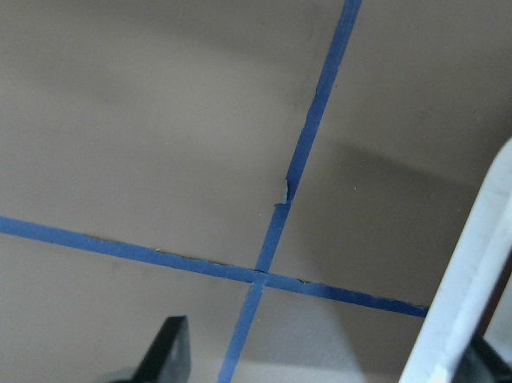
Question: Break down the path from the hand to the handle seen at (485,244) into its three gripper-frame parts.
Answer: 70 millimeters to the right, 31 millimeters up, 2 millimeters forward.

